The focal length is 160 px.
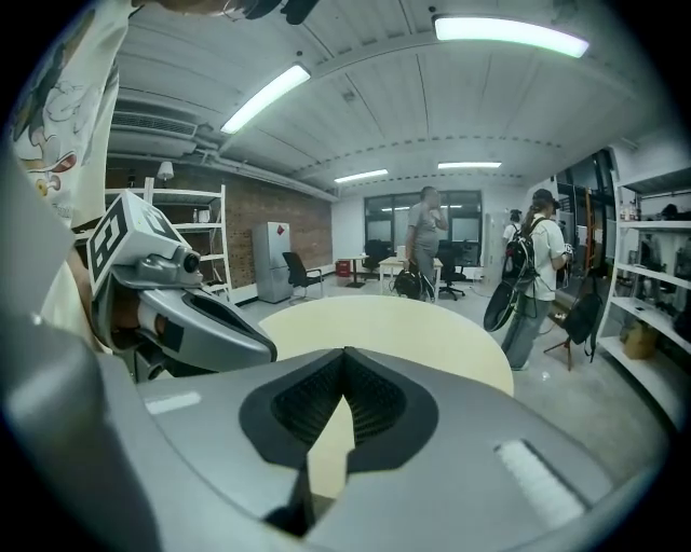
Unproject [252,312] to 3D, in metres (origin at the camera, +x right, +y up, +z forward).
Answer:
(-1.651, -0.731, 2.644)

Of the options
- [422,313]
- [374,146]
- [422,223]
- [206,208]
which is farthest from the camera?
[374,146]

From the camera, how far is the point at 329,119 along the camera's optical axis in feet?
6.127

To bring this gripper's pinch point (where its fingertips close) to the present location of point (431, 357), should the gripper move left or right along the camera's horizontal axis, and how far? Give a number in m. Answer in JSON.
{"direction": "right", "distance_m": 0.282}

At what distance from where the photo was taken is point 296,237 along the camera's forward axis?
166.61 inches

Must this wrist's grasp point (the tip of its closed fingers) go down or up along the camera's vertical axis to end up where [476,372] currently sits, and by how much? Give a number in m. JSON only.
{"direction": "down", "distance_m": 0.238}

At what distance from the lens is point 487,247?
342.3 centimetres

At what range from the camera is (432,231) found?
1661 mm

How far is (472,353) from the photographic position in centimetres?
43.0

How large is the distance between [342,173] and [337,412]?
475.0cm

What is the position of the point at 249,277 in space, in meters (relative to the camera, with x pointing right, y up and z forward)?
(-1.960, -0.135, 3.107)

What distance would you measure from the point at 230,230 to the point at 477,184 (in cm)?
615.6

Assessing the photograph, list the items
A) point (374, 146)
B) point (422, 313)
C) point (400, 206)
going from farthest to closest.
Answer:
1. point (400, 206)
2. point (374, 146)
3. point (422, 313)

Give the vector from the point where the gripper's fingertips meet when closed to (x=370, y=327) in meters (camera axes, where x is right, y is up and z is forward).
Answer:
(0.118, -0.188, 0.571)

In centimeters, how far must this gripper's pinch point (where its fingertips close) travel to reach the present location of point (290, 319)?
71.9

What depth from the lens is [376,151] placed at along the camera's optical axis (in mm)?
2719

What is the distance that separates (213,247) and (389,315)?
9.713 ft

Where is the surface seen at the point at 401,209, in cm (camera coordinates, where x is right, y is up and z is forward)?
(180.1, 197.7, 493.1)

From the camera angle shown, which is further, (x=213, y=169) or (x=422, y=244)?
(x=213, y=169)

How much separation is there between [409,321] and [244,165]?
10.810 ft

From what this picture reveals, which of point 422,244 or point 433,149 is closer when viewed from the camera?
point 422,244

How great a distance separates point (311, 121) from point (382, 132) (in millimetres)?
1159

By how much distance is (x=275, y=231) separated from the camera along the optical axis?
2886 mm

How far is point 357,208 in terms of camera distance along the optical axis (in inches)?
209.98

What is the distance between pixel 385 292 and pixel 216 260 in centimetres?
335.4

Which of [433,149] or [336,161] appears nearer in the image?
[433,149]

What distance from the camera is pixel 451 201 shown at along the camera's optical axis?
4178 mm
